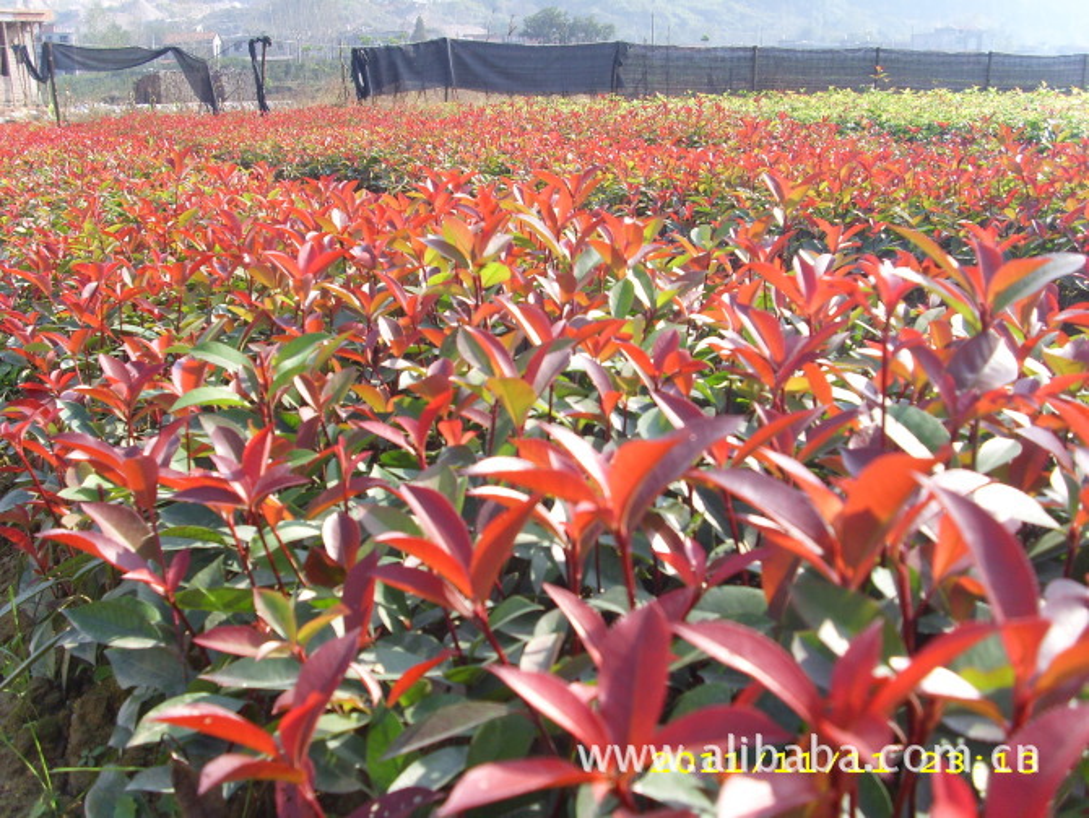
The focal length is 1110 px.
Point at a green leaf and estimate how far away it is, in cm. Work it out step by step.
Position in the image: (446, 726)
Edges: (386, 752), (503, 704)
Size in the image = √((503 − 386)² + (752 − 704)²) = 126 px
True size ≈ 6.4 cm
Distance = focal length × true size ÷ size in the image = 1110 × 6.4 ÷ 126 = 56.4 cm
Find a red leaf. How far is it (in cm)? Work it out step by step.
Position in the image: (756, 662)
Edges: (675, 625), (820, 703)
Size in the image = √((820 − 675)² + (703 − 625)²) = 165 px
True size ≈ 8.1 cm
Distance = focal length × true size ÷ size in the image = 1110 × 8.1 ÷ 165 = 54.5 cm
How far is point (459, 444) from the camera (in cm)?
59.9
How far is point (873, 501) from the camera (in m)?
0.56
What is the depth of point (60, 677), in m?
0.64
